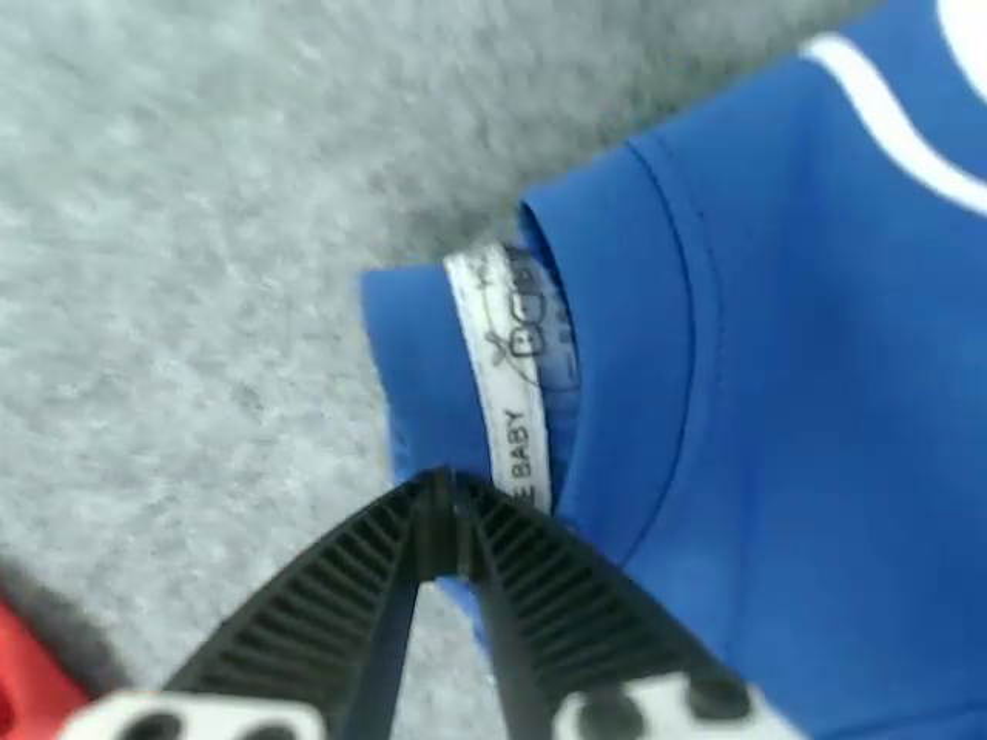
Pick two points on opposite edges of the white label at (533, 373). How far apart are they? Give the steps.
True size: about 1.9 cm
Endpoints: (477, 386), (575, 364)
Apparent size = sqrt((575 - 477)^2 + (386 - 364)^2) = 100 px
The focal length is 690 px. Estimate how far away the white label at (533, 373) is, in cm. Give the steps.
Distance from the camera = focal length * true size / apparent size = 690 * 1.9 / 100 = 13.1 cm
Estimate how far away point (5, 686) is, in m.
0.152
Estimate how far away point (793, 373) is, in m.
0.128
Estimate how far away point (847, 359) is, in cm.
12.5
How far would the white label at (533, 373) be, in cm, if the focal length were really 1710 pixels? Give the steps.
Distance from the camera = focal length * true size / apparent size = 1710 * 1.9 / 100 = 32.5 cm
